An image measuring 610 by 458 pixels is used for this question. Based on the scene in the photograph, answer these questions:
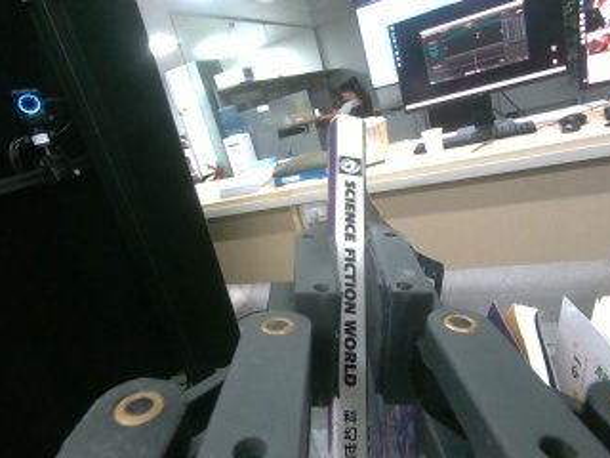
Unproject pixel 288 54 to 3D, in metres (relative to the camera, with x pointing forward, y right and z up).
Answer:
(4.867, -0.188, 2.051)

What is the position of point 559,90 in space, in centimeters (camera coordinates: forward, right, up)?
(172.4, 107.2, 58.3)

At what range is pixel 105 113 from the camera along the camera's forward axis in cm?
131.1

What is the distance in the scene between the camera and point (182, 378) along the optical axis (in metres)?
1.73

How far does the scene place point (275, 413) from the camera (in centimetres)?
5.2

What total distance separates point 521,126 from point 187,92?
4217mm

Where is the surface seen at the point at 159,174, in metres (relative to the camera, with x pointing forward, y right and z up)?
(1.353, -0.474, 0.177)

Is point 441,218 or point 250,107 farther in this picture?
point 250,107

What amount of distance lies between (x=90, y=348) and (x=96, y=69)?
899 millimetres

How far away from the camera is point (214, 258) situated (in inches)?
56.14

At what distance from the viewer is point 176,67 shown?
15.731 ft

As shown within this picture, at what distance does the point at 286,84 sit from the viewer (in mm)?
4775

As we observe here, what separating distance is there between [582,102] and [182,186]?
1.58 meters

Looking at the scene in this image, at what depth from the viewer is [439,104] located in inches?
65.87

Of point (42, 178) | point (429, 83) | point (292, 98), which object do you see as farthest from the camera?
point (292, 98)

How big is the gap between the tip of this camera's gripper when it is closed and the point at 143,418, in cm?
6.9

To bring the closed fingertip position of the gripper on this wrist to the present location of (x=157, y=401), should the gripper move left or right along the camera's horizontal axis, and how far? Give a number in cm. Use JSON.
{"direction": "left", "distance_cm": 3.0}

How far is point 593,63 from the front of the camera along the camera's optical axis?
1.39 meters

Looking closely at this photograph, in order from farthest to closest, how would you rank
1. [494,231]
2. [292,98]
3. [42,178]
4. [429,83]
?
1. [292,98]
2. [429,83]
3. [494,231]
4. [42,178]

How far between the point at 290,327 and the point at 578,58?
1.74 m

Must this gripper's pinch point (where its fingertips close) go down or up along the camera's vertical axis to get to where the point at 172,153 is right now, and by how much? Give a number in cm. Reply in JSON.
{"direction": "up", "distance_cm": 24.6}

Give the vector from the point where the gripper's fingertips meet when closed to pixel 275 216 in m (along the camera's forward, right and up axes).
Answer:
(1.582, -0.129, 0.057)

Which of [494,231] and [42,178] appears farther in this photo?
[494,231]

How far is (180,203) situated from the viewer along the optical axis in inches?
54.13

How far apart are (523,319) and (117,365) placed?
5.021ft

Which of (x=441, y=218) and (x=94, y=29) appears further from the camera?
(x=441, y=218)

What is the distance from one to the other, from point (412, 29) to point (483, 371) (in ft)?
5.72
